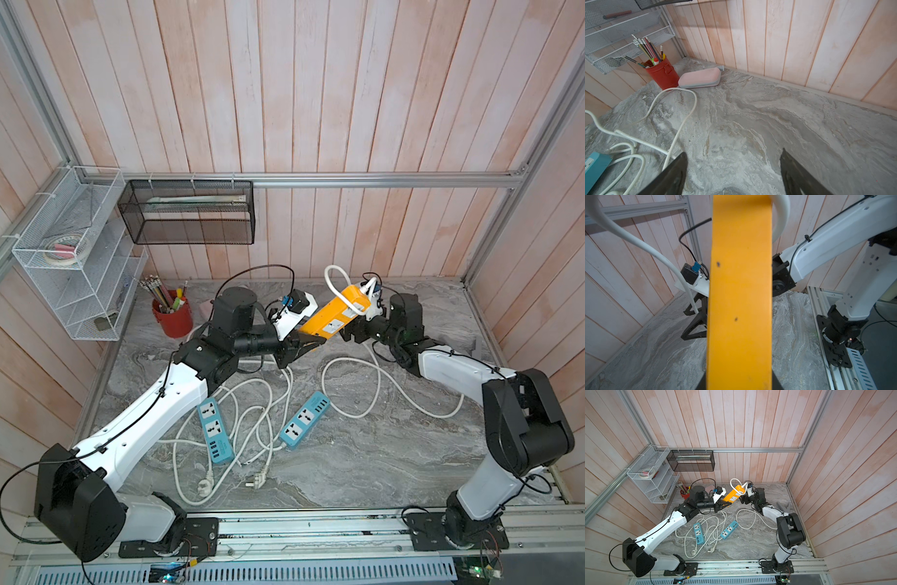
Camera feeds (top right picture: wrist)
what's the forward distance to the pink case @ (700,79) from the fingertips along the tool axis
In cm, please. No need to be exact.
34
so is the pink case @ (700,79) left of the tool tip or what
yes
